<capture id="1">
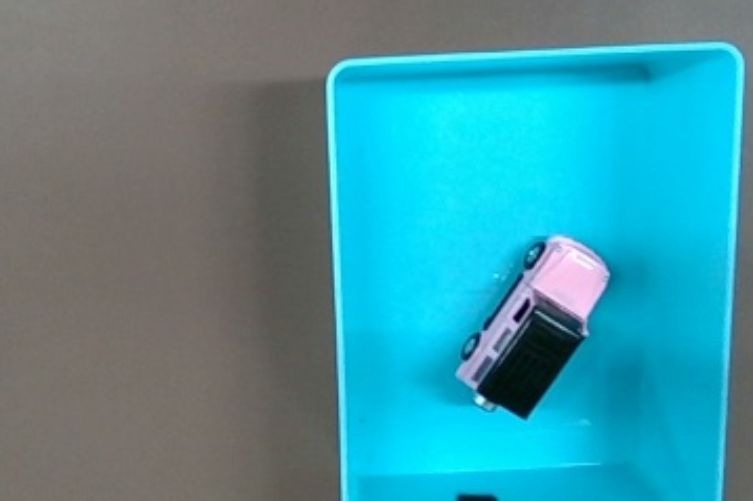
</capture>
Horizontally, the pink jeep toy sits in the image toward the right.
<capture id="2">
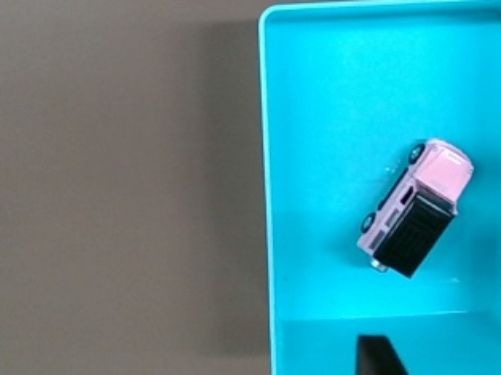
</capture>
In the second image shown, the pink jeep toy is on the right.
